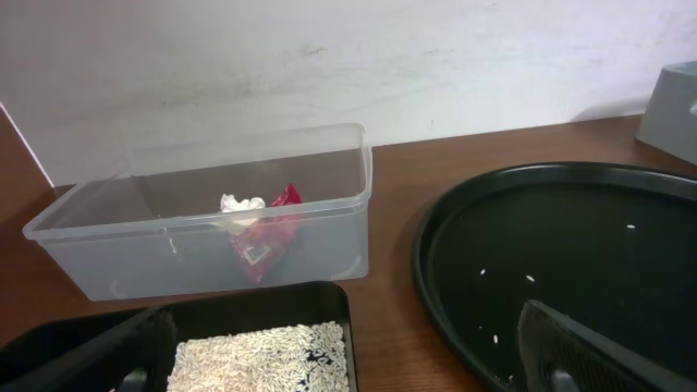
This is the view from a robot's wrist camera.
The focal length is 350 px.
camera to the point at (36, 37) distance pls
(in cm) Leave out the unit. 52.8
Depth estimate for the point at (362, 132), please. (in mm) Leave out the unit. 416
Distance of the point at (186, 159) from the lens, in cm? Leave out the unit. 45.9
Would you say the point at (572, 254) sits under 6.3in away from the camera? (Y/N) N.
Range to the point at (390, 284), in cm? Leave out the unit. 33.5
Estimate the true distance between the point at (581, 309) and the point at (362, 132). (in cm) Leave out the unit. 27.4
